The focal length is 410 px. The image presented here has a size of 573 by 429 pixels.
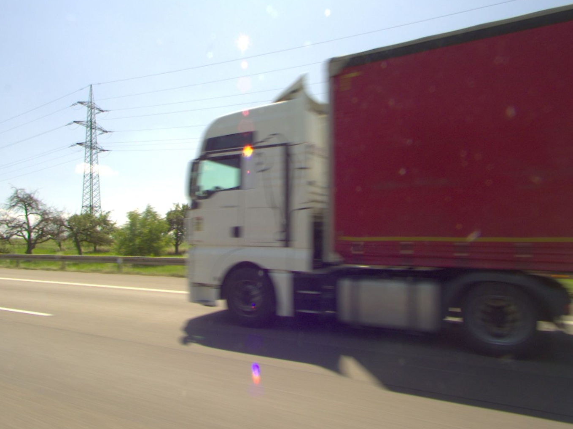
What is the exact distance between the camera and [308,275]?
20.9 ft

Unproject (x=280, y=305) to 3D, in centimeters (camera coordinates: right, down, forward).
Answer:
(-11, 139, 660)

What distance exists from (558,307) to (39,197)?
185 feet

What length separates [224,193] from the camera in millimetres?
7022

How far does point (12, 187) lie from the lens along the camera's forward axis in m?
47.1

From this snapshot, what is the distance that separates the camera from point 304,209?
6.52m

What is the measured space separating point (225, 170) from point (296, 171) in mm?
1192

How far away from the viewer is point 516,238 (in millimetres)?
5201

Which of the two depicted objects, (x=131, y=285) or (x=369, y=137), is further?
(x=131, y=285)

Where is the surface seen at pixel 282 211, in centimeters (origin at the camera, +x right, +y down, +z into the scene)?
(-7, -5, 665)

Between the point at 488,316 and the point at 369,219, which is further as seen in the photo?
the point at 488,316

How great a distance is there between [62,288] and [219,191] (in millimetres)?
7800

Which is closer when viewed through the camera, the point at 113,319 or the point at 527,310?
the point at 527,310

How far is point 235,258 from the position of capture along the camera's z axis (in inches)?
276

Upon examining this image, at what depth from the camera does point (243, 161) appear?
23.4 ft

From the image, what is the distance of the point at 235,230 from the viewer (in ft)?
23.1

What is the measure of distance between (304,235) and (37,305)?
639 centimetres

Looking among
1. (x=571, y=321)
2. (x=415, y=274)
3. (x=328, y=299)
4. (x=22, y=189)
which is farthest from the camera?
(x=22, y=189)

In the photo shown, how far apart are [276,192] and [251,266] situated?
1251 millimetres

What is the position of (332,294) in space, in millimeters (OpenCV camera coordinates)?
(679, 1147, 6248)

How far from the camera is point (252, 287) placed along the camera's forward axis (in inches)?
283

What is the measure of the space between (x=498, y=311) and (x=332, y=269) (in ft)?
7.59

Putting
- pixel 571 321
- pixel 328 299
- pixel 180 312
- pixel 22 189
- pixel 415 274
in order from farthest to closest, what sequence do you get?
pixel 22 189 → pixel 180 312 → pixel 328 299 → pixel 415 274 → pixel 571 321
